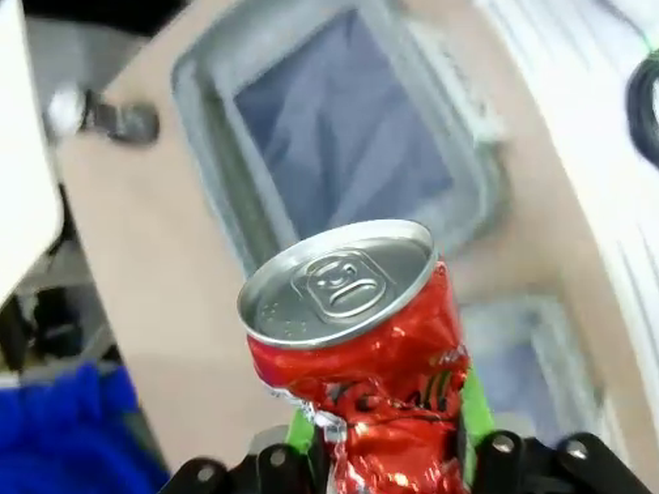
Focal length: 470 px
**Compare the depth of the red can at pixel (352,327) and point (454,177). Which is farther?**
point (454,177)

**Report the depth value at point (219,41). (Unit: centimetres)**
around 44.3 centimetres

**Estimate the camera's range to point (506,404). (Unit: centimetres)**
around 38.4 centimetres

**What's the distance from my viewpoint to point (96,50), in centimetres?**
around 172.5 centimetres

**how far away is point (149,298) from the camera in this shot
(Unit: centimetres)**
around 56.6 centimetres

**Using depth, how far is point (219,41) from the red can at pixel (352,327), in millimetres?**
around 423 millimetres

